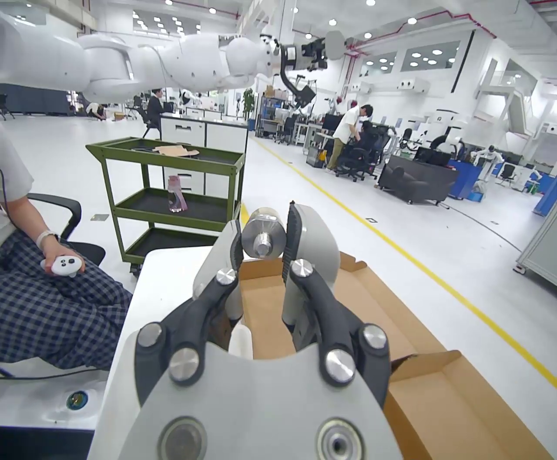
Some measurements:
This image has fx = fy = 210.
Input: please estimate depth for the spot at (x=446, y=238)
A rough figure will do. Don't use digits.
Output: seven feet
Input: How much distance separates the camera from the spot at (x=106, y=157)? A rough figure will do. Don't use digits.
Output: three feet
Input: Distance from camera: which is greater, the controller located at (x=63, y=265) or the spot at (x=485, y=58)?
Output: the spot at (x=485, y=58)
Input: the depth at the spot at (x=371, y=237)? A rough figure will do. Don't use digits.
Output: seven feet
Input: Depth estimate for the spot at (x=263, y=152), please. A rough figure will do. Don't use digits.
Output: sixteen feet
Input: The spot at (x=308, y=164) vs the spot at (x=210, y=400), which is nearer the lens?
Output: the spot at (x=210, y=400)
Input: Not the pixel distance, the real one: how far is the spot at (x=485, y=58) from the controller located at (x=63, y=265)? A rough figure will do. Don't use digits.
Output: twenty feet
